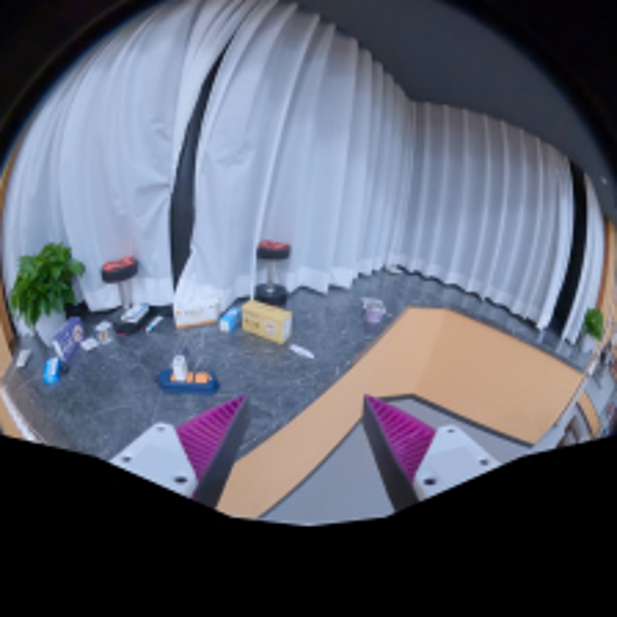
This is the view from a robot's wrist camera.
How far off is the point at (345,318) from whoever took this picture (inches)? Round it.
42 in
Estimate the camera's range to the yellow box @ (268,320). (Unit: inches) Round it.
32 in
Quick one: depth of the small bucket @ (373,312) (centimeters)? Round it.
102 cm
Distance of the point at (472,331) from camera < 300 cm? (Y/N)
Y
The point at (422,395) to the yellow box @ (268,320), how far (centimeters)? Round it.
155 cm
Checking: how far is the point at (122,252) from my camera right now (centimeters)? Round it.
69 cm
